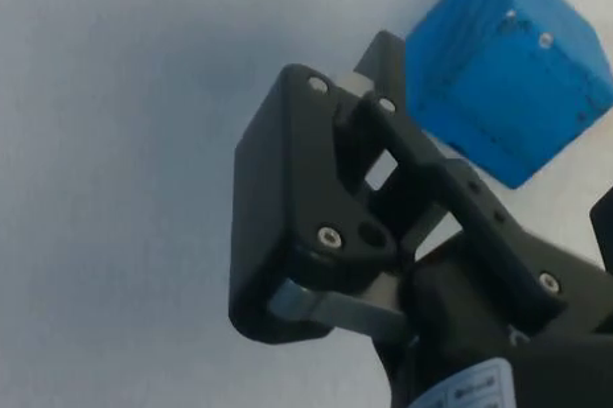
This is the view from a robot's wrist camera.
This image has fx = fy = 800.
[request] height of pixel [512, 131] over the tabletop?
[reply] 5.2 cm
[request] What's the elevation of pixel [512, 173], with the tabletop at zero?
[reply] 5.2 cm
